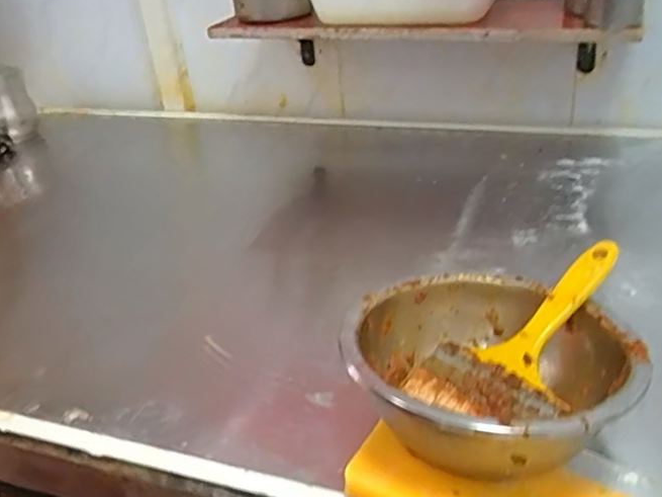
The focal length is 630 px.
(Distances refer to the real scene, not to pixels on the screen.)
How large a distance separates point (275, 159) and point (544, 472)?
3.033ft

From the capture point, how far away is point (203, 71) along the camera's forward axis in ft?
3.981

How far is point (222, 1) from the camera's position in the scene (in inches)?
44.27

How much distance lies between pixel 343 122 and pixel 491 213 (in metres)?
0.456

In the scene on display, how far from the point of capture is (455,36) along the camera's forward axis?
2.702 feet

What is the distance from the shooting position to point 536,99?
99.7cm

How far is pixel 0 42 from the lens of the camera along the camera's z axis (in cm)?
133.8

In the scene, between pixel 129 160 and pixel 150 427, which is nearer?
pixel 150 427

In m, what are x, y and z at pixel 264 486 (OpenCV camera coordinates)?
(-0.043, 0.155, 0.412)

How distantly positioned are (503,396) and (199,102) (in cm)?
97.7

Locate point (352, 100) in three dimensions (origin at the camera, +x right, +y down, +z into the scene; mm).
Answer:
(40, -278, 1188)

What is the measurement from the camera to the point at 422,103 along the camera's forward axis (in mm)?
1097

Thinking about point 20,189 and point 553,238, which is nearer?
point 553,238

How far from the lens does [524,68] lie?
0.970 meters

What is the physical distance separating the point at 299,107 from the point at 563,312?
80.2cm

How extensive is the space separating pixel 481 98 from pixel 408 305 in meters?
0.659

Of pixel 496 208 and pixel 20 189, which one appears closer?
pixel 496 208

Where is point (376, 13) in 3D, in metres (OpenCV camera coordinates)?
(0.062, -0.319, 0.856)

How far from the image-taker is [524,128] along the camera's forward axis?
3.251ft

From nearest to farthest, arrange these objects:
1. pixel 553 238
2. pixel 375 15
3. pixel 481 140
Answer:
pixel 553 238 → pixel 375 15 → pixel 481 140

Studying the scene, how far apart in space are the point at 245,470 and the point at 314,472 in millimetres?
47

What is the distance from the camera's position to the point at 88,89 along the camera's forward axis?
132.5 centimetres

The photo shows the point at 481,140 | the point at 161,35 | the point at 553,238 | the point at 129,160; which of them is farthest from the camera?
the point at 129,160
